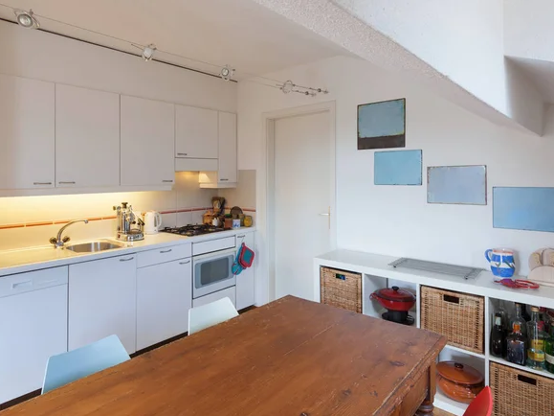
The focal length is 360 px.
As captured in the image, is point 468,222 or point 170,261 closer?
point 468,222

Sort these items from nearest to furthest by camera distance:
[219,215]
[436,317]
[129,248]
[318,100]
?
1. [436,317]
2. [129,248]
3. [318,100]
4. [219,215]

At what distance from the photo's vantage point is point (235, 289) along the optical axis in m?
3.73

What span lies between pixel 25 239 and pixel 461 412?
3293mm

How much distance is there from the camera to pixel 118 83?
3028 millimetres

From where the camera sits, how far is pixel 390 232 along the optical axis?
9.63 ft

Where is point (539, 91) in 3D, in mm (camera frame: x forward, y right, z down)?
(2002, 1453, -644)

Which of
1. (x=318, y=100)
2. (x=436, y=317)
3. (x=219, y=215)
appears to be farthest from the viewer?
(x=219, y=215)

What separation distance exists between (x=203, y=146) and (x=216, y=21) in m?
1.45

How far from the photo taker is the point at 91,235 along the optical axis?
3.18 metres

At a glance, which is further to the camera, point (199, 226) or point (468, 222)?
point (199, 226)

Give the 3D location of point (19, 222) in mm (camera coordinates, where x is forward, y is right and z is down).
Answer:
(2739, -1971, 114)

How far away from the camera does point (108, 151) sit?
2.94 meters

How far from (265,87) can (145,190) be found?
5.32ft

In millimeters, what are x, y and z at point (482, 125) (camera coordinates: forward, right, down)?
(2471, 1408, -566)

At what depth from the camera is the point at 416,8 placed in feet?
2.97

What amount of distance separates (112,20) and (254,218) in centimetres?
223

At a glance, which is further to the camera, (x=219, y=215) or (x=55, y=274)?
(x=219, y=215)

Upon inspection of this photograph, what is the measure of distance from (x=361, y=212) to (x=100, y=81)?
2416 millimetres

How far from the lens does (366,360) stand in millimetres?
1359

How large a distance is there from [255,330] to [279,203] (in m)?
2.35

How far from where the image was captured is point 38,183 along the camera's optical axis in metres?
2.56

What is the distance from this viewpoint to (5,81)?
2400 millimetres
